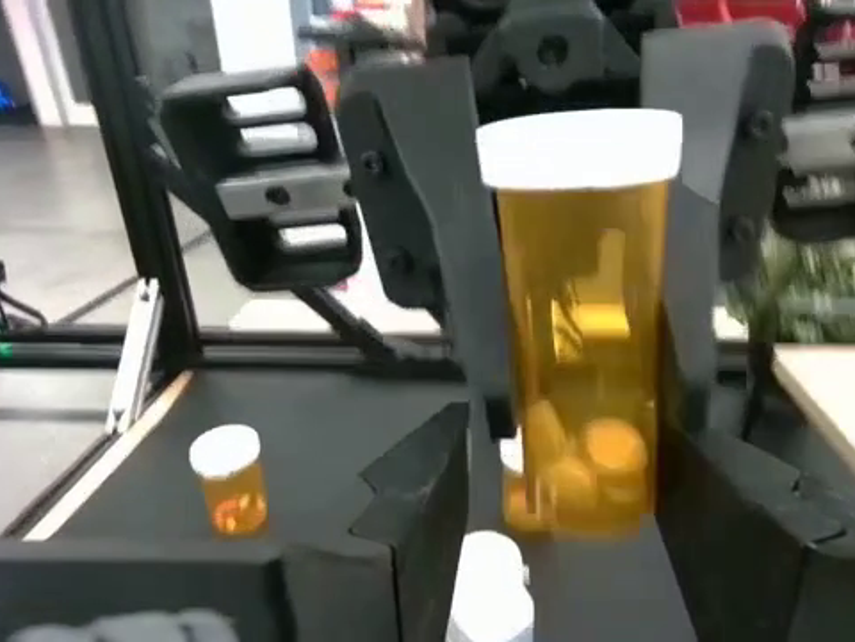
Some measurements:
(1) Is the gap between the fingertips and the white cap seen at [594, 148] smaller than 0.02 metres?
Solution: no
